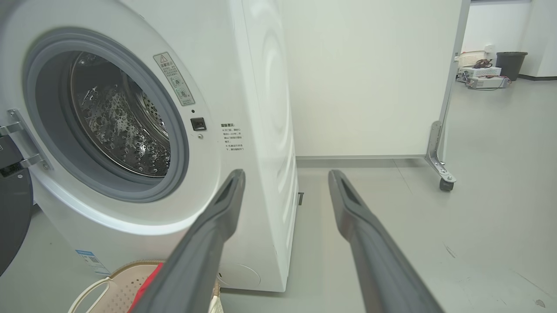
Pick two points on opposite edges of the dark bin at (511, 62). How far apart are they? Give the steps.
Actual size ≈ 25.6 cm
Endpoints: (510, 79), (512, 51)
Apparent size = sqrt((512 - 510)^2 + (79 - 51)^2) = 28 px
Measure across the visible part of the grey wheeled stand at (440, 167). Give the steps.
Actual size ≈ 24.6 cm
Endpoints: (430, 129), (446, 190)
Apparent size = sqrt((446 - 430)^2 + (190 - 129)^2) = 63 px
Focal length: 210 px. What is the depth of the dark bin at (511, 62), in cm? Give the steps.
Depth = focal length * actual size / apparent size = 210 * 25.6 / 28 = 192.0 cm
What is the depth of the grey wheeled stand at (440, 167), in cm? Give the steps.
Depth = focal length * actual size / apparent size = 210 * 24.6 / 63 = 82.0 cm
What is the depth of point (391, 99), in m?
0.819
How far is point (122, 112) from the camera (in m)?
0.621
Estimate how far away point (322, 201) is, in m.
0.826
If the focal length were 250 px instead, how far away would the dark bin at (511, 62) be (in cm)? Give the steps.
Depth = focal length * actual size / apparent size = 250 * 25.6 / 28 = 228.6 cm
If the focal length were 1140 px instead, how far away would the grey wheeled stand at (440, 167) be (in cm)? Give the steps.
Depth = focal length * actual size / apparent size = 1140 * 24.6 / 63 = 445.1 cm
